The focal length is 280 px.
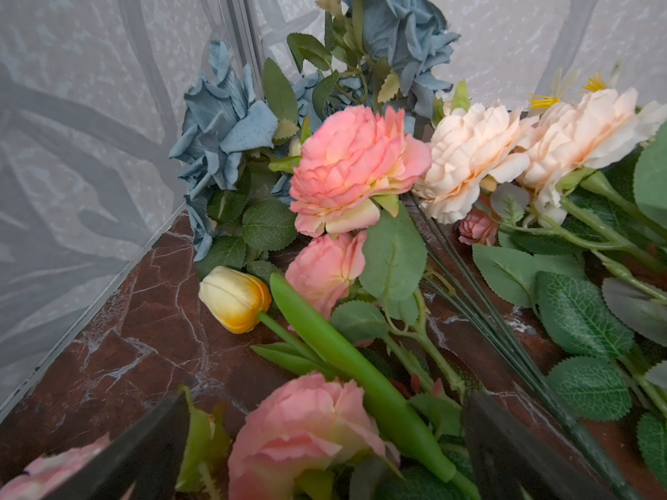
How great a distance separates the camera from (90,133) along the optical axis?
243mm

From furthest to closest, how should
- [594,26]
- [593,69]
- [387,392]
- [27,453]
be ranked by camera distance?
[593,69]
[594,26]
[27,453]
[387,392]

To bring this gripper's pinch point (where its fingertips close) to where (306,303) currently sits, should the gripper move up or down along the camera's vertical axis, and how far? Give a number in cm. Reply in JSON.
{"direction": "up", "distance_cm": 2.9}

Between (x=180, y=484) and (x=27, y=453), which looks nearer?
(x=180, y=484)

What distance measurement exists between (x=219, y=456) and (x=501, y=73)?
45.2 centimetres

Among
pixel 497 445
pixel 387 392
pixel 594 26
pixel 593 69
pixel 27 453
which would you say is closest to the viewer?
pixel 497 445

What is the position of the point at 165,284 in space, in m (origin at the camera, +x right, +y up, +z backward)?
(-0.134, -0.026, -0.219)

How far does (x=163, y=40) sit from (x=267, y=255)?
26.5cm

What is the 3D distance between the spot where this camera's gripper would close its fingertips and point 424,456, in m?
0.06

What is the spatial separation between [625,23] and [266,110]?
0.39 meters

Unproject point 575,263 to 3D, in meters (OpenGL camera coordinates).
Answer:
(0.150, -0.007, -0.178)

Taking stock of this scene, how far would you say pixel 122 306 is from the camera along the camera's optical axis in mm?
208

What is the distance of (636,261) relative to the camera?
149mm

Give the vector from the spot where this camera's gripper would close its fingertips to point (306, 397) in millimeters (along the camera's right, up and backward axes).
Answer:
(-8, -2, -10)

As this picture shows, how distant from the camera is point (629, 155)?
0.503 ft

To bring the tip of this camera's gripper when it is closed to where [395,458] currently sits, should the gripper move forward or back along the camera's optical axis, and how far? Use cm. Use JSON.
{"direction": "forward", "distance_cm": 2.8}

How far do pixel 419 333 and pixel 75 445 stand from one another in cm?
20.2

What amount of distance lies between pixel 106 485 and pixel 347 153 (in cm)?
12.3

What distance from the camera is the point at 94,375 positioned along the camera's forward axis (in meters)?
0.18

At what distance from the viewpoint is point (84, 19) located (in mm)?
224

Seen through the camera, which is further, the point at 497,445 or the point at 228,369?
the point at 228,369

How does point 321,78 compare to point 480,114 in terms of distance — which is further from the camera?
point 321,78

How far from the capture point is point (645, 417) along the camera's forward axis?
0.485ft

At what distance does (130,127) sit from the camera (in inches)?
10.86

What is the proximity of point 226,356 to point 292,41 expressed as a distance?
0.20 metres

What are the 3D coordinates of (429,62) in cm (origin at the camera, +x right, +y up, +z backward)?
(5.7, 10.5, -16.8)

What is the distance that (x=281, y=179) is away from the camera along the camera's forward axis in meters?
0.20
